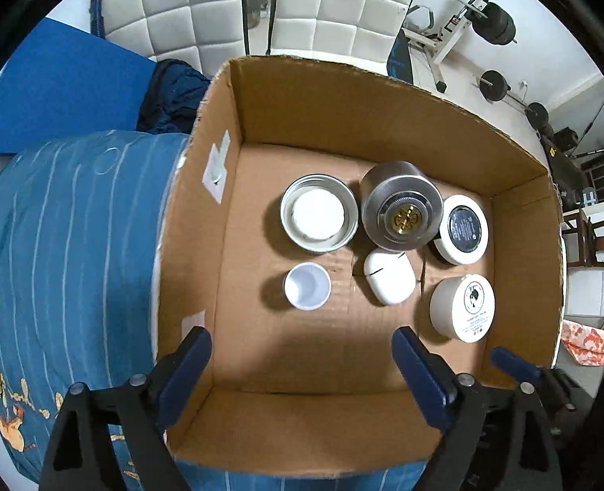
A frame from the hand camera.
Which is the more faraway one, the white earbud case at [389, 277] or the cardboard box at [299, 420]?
white earbud case
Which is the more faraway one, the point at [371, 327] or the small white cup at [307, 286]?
point at [371, 327]
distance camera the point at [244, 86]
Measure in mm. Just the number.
150
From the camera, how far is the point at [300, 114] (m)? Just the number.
0.183
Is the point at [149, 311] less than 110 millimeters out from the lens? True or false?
false
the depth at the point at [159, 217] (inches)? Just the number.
7.9
